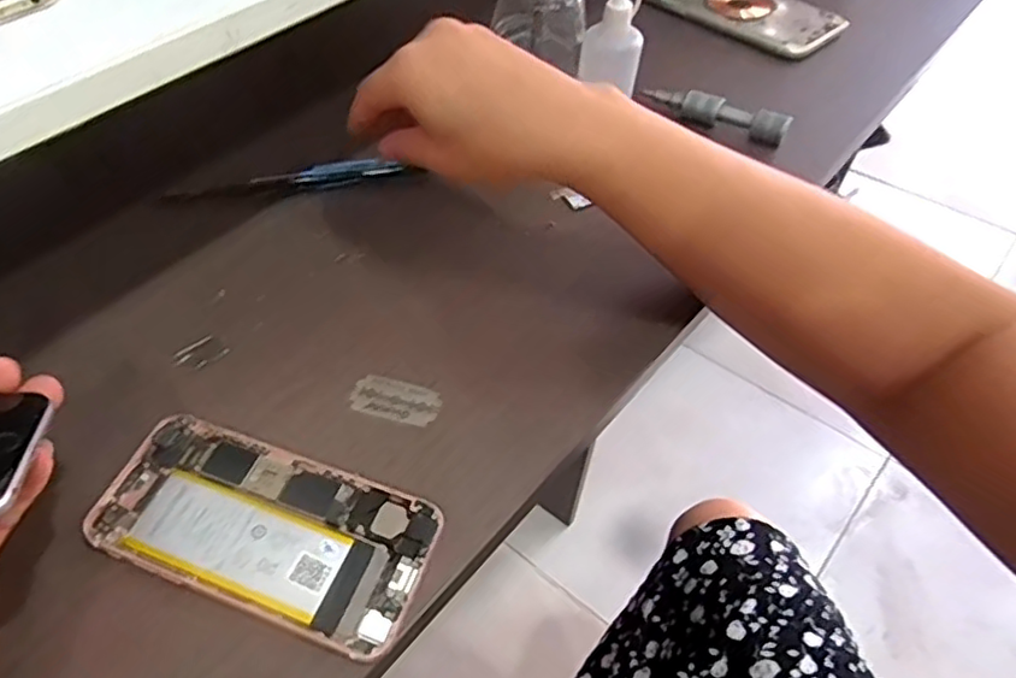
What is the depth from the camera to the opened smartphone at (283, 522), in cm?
28.7
